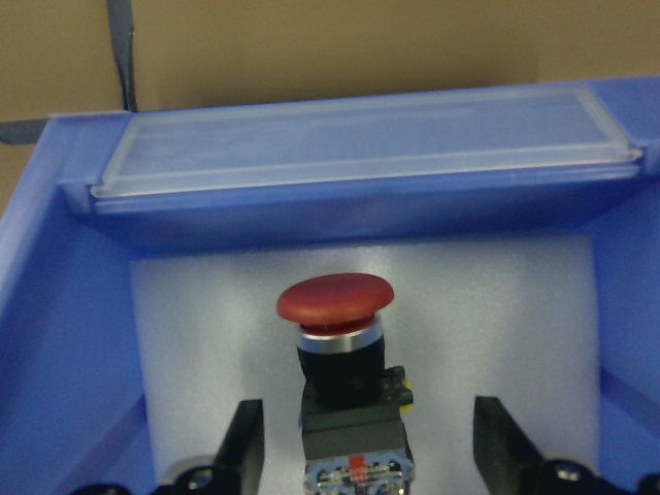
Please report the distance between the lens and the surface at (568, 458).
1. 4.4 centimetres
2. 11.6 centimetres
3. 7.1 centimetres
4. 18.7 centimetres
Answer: 4. 18.7 centimetres
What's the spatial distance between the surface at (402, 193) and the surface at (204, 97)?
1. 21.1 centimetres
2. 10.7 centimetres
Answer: 2. 10.7 centimetres
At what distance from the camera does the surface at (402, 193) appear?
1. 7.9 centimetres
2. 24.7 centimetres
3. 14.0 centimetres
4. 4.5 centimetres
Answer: 3. 14.0 centimetres
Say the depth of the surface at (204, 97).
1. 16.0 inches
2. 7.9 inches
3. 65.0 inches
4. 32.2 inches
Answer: 2. 7.9 inches
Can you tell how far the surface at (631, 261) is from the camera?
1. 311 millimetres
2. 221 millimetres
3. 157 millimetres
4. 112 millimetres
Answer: 3. 157 millimetres
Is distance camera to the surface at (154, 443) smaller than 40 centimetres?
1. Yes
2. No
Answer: 1. Yes
